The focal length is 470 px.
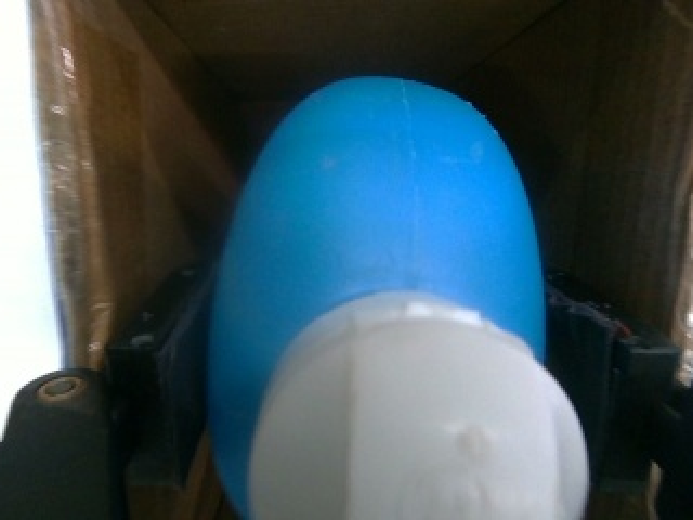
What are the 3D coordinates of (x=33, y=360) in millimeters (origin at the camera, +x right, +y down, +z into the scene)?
(-165, 53, 237)

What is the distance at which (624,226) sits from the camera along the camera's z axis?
0.090 metres

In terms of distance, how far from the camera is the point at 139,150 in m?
0.091

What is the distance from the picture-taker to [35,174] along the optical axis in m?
0.225

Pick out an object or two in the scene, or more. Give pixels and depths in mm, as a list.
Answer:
- blue bottle (382, 250): 69 mm

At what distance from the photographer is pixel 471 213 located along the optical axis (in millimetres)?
74

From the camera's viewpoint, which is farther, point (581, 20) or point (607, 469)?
point (581, 20)

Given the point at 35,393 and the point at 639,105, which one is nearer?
the point at 35,393

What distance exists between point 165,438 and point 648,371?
70 millimetres

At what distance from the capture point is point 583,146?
103 millimetres

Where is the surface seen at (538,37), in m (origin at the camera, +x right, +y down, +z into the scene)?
(0.041, -0.048, 0.104)

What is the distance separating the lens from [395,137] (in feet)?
0.247

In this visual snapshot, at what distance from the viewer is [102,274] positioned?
0.229ft

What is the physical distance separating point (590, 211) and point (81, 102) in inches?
3.46

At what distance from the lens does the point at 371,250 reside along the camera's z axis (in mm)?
69

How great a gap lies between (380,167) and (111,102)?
48mm

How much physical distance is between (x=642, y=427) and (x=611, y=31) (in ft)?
0.241
